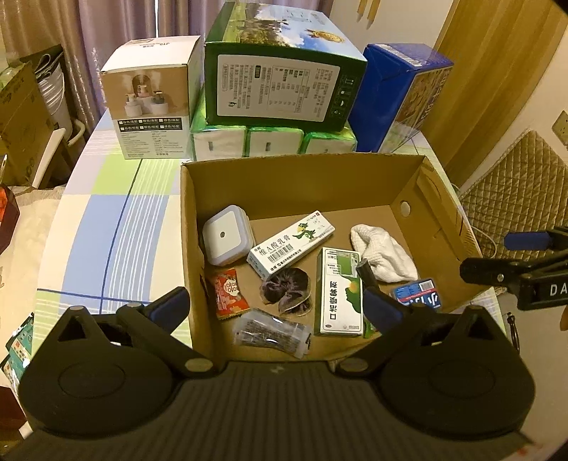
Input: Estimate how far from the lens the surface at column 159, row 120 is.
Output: around 35.7 cm
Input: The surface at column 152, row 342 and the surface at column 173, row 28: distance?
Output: around 138.1 cm
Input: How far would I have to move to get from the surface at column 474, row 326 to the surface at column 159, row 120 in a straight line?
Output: around 43.0 cm
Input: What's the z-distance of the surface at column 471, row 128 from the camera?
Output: around 65.8 cm
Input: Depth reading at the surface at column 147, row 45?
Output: around 30.1 cm
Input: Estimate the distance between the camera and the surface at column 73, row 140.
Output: around 107.2 cm
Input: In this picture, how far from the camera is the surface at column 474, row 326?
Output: around 7.0 cm
